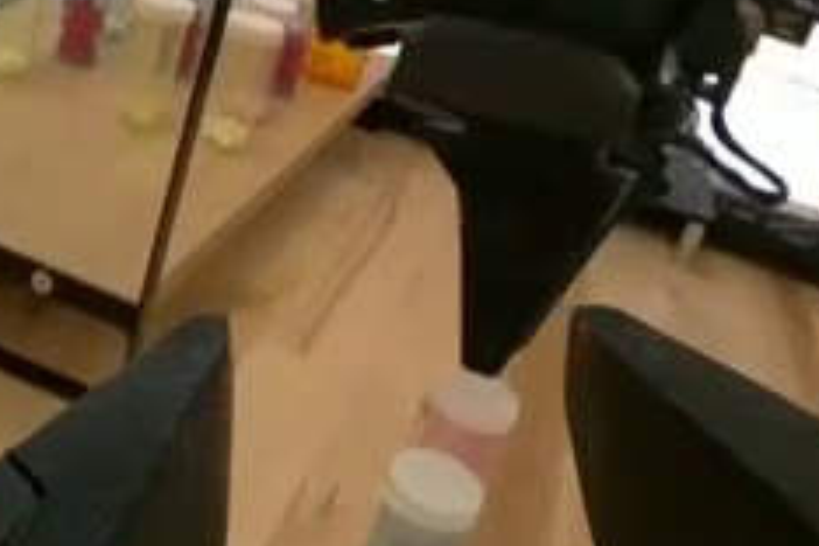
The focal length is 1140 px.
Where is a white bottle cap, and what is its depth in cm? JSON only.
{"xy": [435, 491], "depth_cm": 30.7}
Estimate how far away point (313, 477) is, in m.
0.402
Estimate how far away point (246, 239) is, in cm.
55.9
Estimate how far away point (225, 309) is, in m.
0.493
